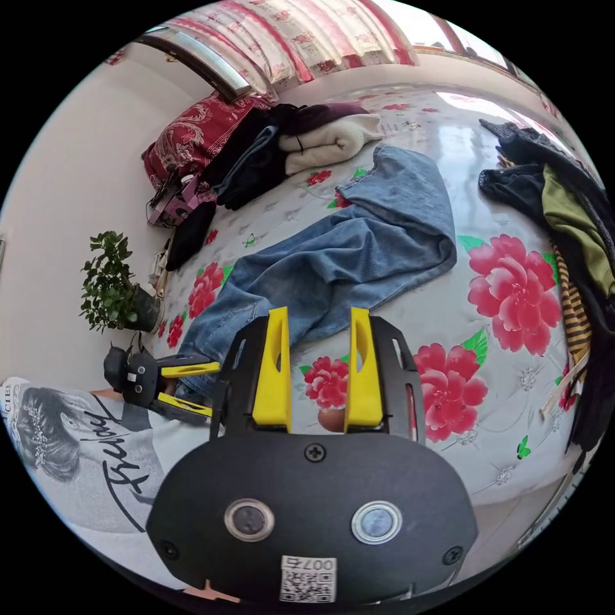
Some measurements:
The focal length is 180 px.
Question: Estimate the real-world distance between the spot at (425, 396) and the spot at (231, 213). Use inches. Format: JSON
Answer: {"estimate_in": 33.6}

Question: Verify: the spot at (297, 154) has smaller depth from the camera than the spot at (457, 337). Format: JSON
Answer: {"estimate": false}

Question: Need depth of the spot at (180, 275) from the camera. Use inches. Format: JSON
Answer: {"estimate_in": 28.3}

Question: What's the distance from my viewpoint to the spot at (231, 213) in inches? Format: JSON
Answer: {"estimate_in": 25.9}

Question: Let me know the depth of the spot at (425, 396). Use inches. Format: JSON
Answer: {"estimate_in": 8.0}

Question: Could you estimate how far the spot at (367, 207) is from the camera in inches? Format: JSON
Answer: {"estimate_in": 12.8}

Question: depth of the spot at (227, 246)
Use inches. Format: JSON
Answer: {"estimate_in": 22.5}

